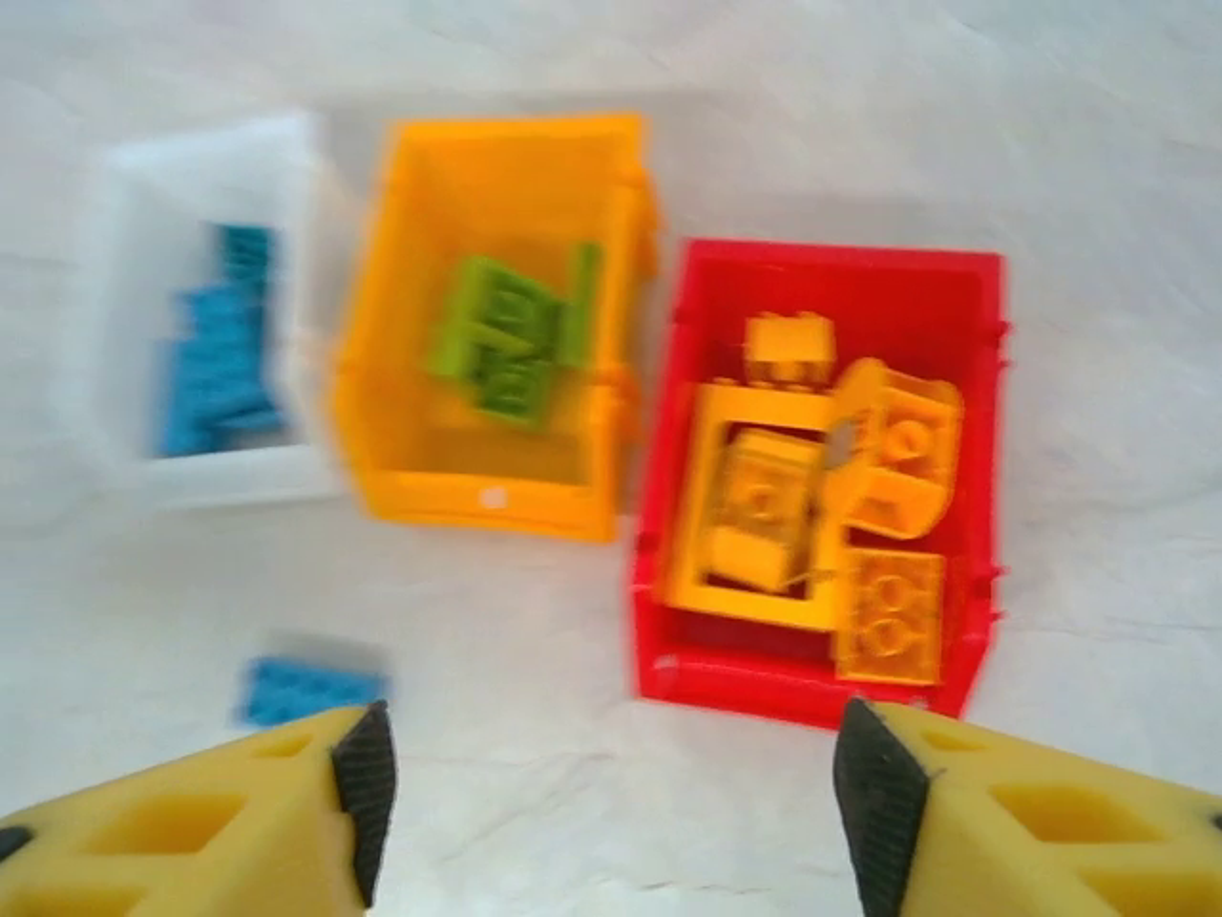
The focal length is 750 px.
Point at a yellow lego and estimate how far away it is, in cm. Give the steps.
Position in the image: (888, 635)
Edge pixels: (886, 680), (893, 550)
Span in pixels = √((893 − 886)² + (680 − 550)²) = 130 px
True span ≈ 4.8 cm
Depth = focal length × true span / span in pixels = 750 × 4.8 / 130 = 27.7 cm
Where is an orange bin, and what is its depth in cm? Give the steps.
Position in the image: (524, 190)
Edge pixels: (467, 524), (522, 119)
Span in pixels = √((522 − 467)² + (524 − 119)²) = 409 px
True span ≈ 18.2 cm
Depth = focal length × true span / span in pixels = 750 × 18.2 / 409 = 33.4 cm
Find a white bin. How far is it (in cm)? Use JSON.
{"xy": [163, 190], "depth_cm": 39.2}
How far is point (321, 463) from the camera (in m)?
0.345
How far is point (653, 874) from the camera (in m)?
0.310
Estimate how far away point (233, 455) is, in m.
0.355
